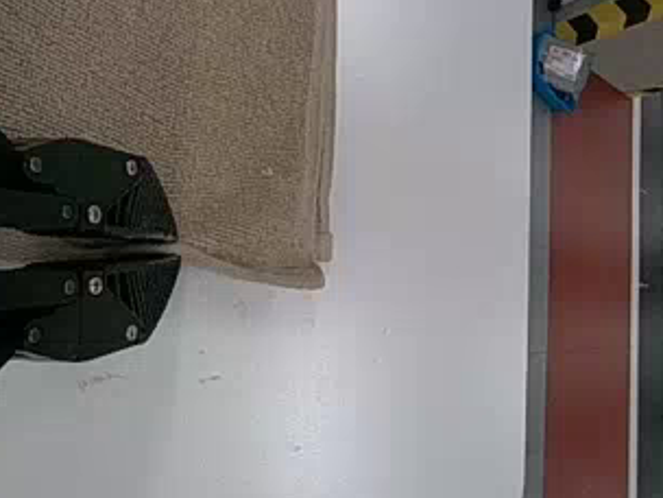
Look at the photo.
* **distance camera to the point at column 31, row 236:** 17 centimeters.
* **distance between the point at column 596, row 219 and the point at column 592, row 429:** 100 centimeters.
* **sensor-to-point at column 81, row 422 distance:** 19 centimeters.
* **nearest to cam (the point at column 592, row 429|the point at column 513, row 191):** The point at column 513, row 191.
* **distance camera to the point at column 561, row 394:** 204 centimeters.
